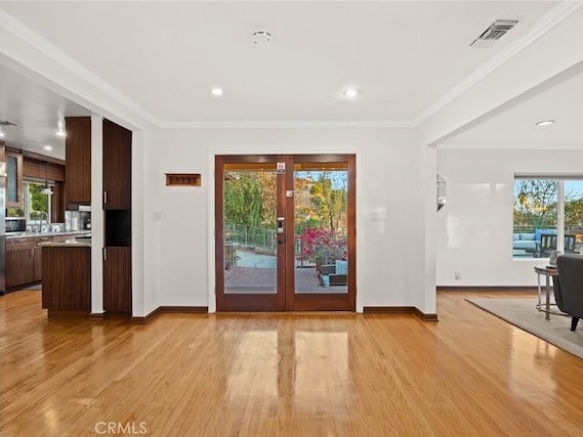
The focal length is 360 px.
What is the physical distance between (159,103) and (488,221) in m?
5.54

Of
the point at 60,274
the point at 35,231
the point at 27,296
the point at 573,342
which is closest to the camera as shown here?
the point at 573,342

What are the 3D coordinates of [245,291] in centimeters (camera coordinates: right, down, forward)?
(-63, 99, 491)

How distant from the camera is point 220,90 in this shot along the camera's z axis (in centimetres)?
356

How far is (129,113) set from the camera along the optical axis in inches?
156

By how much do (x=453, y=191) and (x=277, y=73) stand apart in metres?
4.36

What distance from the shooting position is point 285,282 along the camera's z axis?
16.0ft

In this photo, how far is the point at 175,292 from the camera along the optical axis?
16.0 ft

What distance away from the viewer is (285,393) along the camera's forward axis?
8.73 feet

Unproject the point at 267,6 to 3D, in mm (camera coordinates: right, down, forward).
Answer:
(-140, -1261, 2142)

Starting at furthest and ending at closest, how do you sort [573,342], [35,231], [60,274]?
1. [35,231]
2. [60,274]
3. [573,342]

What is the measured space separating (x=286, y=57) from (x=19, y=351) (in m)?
3.68

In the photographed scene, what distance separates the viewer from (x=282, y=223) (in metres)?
4.87

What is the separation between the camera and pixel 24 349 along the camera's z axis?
3.54 m

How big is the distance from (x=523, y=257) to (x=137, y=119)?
661 centimetres

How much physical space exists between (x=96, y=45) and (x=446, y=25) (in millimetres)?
2441

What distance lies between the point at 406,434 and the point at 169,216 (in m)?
3.81

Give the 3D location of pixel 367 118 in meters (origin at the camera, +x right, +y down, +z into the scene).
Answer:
(0.96, -1.27, 4.56)

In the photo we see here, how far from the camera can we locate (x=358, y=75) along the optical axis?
10.4 feet

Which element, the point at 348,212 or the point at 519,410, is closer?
the point at 519,410

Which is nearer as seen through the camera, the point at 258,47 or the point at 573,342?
the point at 258,47

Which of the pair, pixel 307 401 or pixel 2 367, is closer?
pixel 307 401

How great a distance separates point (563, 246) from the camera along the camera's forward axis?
21.3 feet
